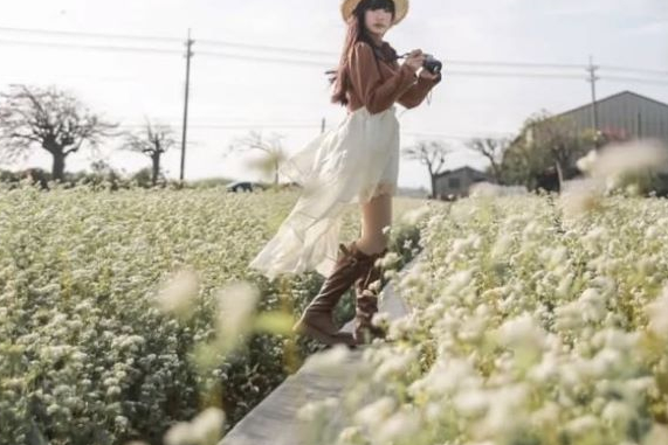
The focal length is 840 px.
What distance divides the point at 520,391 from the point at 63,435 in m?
2.01

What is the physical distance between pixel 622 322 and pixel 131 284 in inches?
100.0

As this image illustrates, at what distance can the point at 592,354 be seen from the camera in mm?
2449

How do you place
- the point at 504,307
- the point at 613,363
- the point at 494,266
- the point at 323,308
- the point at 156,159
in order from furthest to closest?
the point at 156,159
the point at 323,308
the point at 494,266
the point at 504,307
the point at 613,363

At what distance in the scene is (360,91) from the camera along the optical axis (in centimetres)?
471

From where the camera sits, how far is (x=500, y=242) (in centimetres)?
318

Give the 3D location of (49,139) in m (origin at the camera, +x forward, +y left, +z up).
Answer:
(46.05, 15.31, 4.50)

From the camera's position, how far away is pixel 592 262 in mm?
3479

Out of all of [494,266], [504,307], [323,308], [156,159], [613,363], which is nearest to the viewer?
[613,363]

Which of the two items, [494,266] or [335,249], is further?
[335,249]

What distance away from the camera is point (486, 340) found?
2358mm

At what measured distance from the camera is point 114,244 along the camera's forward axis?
18.7ft

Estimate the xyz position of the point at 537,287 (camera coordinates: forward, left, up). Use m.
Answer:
(3.91, -0.95, -0.31)

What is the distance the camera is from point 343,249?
4.93 metres

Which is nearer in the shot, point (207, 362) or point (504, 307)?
point (504, 307)

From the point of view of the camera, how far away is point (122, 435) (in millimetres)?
3520

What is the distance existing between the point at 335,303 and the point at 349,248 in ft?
1.13

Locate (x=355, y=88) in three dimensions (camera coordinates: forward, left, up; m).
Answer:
(4.76, -0.12, 0.76)

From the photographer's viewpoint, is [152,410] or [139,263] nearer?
[152,410]

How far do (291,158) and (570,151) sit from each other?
46.6 metres

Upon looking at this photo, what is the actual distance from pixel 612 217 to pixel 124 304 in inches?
121

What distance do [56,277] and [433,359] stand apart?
2.35 metres

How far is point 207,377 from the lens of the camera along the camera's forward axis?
158 inches
